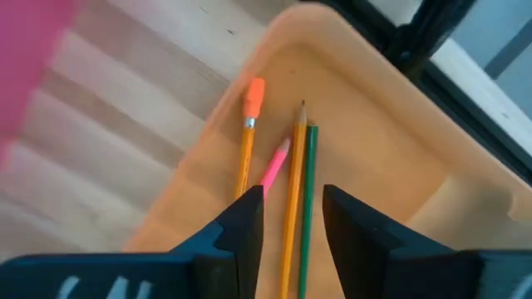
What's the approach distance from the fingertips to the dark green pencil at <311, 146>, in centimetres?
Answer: 8.1 cm.
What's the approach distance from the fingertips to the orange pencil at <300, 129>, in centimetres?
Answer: 8.2 cm.
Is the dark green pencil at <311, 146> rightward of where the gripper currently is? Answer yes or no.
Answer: Yes.
